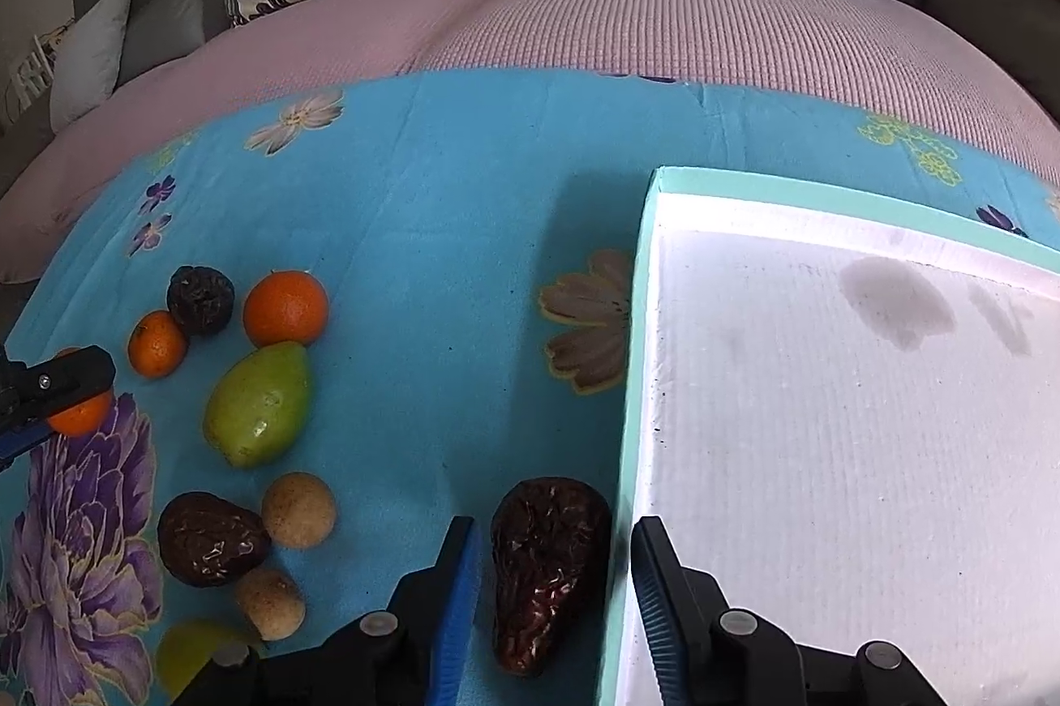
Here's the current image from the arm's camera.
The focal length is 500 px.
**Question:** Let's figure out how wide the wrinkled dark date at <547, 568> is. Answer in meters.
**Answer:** Approximately 0.029 meters.

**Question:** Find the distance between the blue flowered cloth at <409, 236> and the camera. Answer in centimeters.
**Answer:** Approximately 22.1 centimeters.

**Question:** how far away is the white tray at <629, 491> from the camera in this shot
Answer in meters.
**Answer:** Approximately 0.127 meters.

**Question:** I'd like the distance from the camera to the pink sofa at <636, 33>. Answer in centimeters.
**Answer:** Approximately 32.6 centimeters.

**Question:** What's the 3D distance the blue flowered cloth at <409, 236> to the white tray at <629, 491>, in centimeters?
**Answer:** Approximately 16.5 centimeters.

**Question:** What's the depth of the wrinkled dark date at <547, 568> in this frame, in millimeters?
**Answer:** Approximately 117 millimeters.

